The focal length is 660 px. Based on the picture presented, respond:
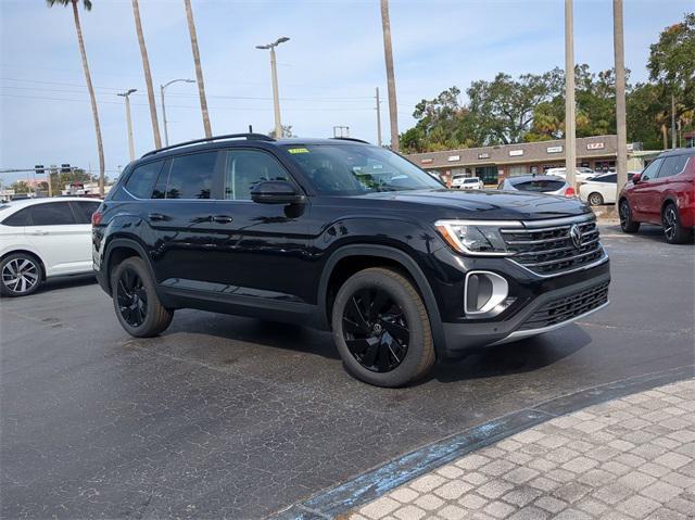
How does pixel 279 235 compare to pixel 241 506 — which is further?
pixel 279 235

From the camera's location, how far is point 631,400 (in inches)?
160

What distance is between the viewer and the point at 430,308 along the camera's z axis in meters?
4.30

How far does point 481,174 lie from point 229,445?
70.9 meters

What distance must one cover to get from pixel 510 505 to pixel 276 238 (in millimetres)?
2869

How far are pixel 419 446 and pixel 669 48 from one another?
55.4 m

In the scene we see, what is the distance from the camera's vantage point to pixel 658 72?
52188 mm

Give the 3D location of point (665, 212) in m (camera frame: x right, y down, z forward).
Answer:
(5.65, -0.85, 11.68)

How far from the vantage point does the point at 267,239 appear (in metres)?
5.21

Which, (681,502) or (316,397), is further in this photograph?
(316,397)

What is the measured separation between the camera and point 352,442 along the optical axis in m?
3.82

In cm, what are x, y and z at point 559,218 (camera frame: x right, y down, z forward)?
(145, -28, 450)

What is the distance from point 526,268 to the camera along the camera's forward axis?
13.8 feet

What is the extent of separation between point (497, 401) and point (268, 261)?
81.5 inches

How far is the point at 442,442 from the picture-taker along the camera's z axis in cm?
369

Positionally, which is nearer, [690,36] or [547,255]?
[547,255]

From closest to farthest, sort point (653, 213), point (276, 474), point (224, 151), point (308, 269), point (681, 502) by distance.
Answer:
point (681, 502), point (276, 474), point (308, 269), point (224, 151), point (653, 213)

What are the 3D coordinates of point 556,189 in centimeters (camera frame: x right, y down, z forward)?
(580, -196, 1823)

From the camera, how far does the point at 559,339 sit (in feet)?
18.6

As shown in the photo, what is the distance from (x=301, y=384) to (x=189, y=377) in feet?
3.40

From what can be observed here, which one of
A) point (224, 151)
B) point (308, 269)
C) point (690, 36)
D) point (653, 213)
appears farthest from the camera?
point (690, 36)

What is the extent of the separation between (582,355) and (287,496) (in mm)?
2927

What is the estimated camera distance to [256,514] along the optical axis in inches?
122
